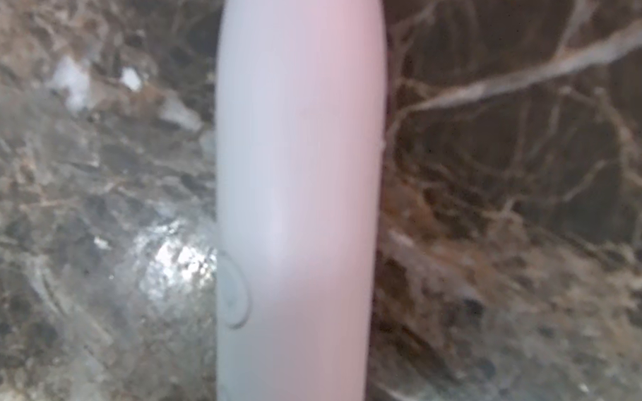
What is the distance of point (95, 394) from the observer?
3.63 inches

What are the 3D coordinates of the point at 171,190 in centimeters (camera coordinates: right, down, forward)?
(-2.6, -0.2, 8.2)

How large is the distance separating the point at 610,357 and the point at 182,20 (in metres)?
0.09

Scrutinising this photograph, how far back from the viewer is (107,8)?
7.5 centimetres

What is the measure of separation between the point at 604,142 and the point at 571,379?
39mm

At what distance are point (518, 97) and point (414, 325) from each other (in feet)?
0.13

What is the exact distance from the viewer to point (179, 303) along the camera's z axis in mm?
87

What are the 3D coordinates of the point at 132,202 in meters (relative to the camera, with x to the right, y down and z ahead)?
(-0.034, 0.000, 0.083)

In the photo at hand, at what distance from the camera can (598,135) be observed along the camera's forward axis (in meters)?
0.08

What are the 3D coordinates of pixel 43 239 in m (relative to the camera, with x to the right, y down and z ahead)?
(-0.052, 0.007, 0.085)

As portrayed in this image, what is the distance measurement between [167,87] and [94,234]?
2.9cm

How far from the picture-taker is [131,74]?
0.255 ft

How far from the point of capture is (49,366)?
0.09 metres

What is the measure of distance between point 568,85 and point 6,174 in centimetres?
9.6

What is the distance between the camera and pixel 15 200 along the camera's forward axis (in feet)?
0.27

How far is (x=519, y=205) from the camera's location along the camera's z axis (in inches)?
3.16

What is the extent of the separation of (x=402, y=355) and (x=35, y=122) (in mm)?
76

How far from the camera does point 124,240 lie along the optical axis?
0.277 feet
